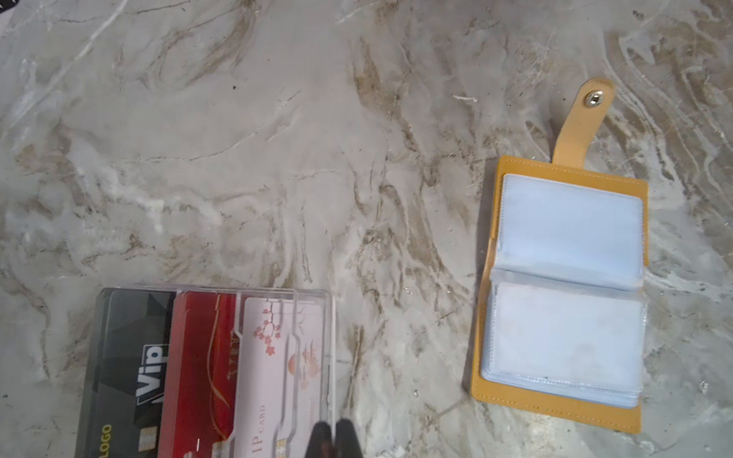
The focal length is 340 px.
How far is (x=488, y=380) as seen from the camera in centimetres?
22.6

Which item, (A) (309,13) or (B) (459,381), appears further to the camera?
(A) (309,13)

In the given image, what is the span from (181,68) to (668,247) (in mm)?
382

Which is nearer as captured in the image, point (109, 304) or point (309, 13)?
point (109, 304)

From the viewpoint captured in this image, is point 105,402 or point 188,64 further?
point 188,64

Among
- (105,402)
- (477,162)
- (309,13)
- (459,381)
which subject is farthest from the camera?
(309,13)

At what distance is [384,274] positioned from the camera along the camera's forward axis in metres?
0.246

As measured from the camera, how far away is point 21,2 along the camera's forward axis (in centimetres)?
28.1

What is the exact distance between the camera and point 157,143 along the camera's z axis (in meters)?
0.260

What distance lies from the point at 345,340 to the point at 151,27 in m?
0.288

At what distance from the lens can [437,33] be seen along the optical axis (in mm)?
286

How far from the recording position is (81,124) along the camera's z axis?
261mm

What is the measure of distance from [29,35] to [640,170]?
49.6cm

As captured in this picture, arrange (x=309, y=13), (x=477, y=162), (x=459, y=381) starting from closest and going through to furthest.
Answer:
(x=459, y=381), (x=477, y=162), (x=309, y=13)

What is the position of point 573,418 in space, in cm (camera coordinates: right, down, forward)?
(13.0, 11.3, 22.7)

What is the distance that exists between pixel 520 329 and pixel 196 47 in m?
0.316

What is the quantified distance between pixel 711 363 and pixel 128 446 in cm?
35.7

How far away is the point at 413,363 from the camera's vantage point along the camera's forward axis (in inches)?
9.21

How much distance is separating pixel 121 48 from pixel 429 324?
323 mm

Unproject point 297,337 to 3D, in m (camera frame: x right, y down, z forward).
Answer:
(-0.045, 0.065, 0.211)

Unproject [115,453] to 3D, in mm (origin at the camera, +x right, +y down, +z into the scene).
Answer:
(-128, 107, 157)

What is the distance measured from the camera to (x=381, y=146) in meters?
0.265

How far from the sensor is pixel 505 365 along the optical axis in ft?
0.746
